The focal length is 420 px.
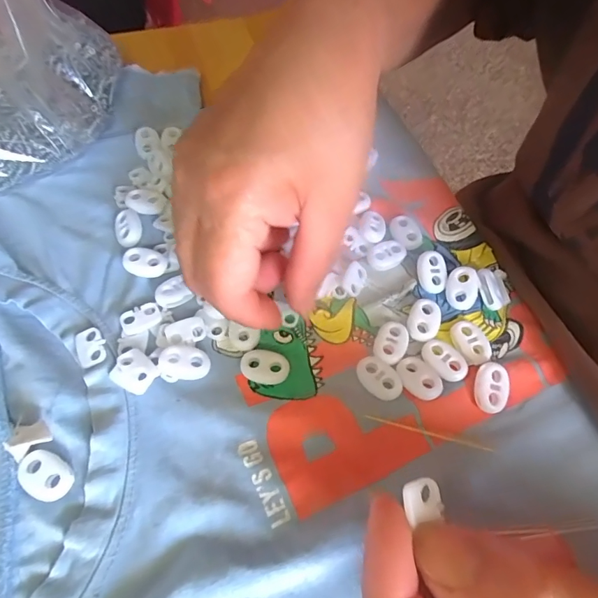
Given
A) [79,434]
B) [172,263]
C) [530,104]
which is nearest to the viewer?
[79,434]

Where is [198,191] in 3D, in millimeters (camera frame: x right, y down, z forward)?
(-36, -38, 147)

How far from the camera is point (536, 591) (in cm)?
9.1

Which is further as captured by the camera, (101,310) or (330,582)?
(101,310)

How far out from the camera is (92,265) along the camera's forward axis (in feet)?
0.72

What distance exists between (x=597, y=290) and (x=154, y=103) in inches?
10.88

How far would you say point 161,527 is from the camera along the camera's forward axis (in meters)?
0.16

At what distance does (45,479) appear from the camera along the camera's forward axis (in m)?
0.16

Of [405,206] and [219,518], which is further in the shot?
[405,206]

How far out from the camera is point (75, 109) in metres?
0.25

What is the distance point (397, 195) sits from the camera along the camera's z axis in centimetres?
24.8

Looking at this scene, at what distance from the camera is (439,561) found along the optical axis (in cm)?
10.6

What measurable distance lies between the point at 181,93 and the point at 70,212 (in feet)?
0.38

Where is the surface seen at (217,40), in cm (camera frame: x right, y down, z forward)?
(-7.0, -22.1, 35.5)

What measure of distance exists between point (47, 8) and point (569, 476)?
0.38 metres

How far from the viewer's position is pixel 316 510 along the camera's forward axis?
0.534ft

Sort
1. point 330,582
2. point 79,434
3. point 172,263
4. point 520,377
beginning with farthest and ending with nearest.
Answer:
1. point 172,263
2. point 520,377
3. point 79,434
4. point 330,582

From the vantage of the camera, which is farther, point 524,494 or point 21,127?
point 21,127

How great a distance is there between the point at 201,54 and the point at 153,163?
0.17 metres

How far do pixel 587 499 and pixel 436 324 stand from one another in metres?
0.09

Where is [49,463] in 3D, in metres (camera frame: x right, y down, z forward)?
(-0.100, 0.066, 0.166)

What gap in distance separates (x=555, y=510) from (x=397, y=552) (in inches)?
3.99

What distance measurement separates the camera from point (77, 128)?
243 mm
